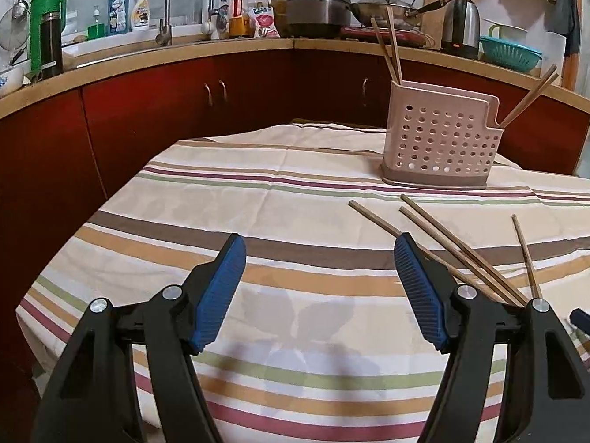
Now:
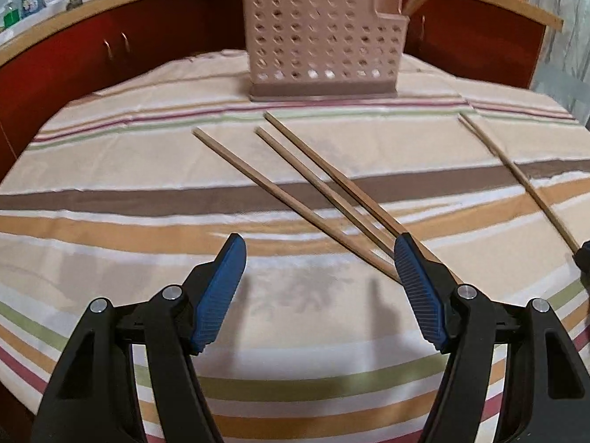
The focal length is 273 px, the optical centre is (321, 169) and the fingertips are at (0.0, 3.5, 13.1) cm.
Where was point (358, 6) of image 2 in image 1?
[476, 120]
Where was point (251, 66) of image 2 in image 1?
[389, 155]
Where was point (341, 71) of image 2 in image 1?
[455, 167]
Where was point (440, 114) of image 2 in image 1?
[515, 203]
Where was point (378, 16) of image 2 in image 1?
[486, 128]
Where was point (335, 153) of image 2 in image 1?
[459, 231]
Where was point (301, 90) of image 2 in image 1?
[424, 179]
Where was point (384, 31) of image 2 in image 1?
[488, 139]
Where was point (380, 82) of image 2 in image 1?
[478, 177]
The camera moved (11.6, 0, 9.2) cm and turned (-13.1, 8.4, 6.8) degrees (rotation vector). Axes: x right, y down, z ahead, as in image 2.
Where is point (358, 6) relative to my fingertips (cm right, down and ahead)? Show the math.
Same point in image 1: (476, 120)
Lens distortion: too large to triangulate
Depth ≈ 24.6 cm
Right of the camera ≈ 3.9 cm
Down from the camera ≈ -17.0 cm
From the fingertips = (right, down, depth) - fingertips = (3.9, -17.0, 24.6) - (0.0, 3.5, 13.1) = (3.9, -20.5, 11.5) cm
Between the fingers? no
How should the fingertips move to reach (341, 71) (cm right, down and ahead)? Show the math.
Same point in image 1: (455, 167)
Lens distortion: too large to triangulate
Depth ≈ 29.7 cm
Right of the camera ≈ 2.3 cm
Down from the camera ≈ -11.2 cm
From the fingertips = (right, down, depth) - fingertips = (2.3, -11.2, 29.7) - (0.0, 3.5, 13.1) = (2.3, -14.7, 16.6) cm
Between the fingers? no
